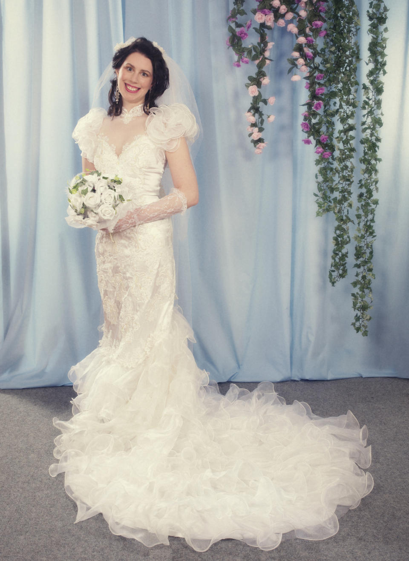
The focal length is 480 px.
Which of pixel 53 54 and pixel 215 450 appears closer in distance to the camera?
pixel 215 450

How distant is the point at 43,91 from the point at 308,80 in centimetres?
188

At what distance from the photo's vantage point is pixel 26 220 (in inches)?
141

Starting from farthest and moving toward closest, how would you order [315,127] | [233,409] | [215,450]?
[315,127] > [233,409] > [215,450]

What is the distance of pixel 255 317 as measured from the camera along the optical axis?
12.2ft

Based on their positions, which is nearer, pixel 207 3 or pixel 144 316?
pixel 144 316

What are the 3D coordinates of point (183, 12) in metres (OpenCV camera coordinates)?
(-0.15, -1.89, 3.35)

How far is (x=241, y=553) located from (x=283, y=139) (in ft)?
8.96

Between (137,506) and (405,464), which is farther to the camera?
(405,464)

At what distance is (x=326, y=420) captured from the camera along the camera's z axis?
2746 millimetres

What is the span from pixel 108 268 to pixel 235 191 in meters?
1.41

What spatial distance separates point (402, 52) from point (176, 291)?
7.91 feet

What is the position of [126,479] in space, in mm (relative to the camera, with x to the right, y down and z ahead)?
(-358, 909, 2180)

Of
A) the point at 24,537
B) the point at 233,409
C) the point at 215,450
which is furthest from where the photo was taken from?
the point at 233,409

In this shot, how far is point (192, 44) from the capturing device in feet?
11.1

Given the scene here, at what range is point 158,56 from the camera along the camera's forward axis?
2.56 meters

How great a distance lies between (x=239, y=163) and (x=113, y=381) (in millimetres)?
1902

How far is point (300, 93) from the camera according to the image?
3521mm

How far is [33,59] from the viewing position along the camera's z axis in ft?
11.2

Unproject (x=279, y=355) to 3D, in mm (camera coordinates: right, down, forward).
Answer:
(584, 583, 3721)

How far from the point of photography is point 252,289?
145 inches

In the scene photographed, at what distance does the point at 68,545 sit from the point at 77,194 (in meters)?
1.51

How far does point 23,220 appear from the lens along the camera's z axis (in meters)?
3.57
